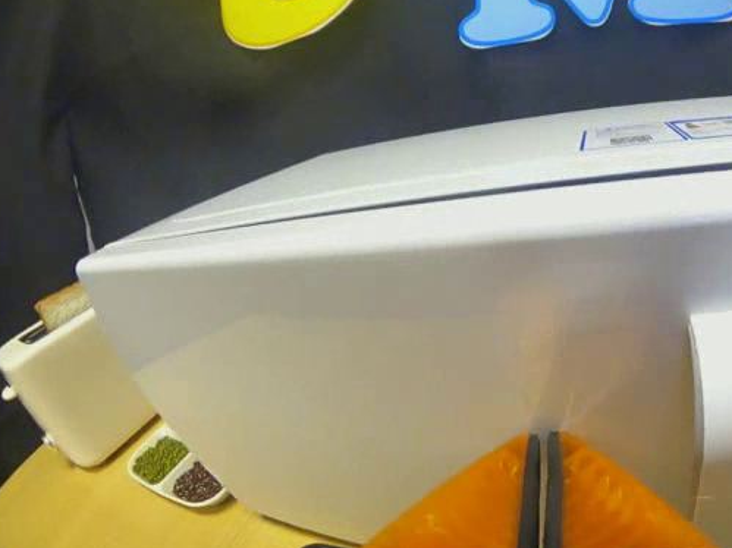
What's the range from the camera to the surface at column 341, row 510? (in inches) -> Roughly 9 inches.
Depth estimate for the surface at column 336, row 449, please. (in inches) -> Roughly 7 inches.
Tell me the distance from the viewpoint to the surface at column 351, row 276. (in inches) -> Roughly 5 inches.
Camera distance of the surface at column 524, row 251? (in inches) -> Roughly 4 inches.
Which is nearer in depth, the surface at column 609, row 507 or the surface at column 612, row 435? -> The surface at column 609, row 507.
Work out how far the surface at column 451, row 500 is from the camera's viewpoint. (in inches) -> Roughly 4 inches.
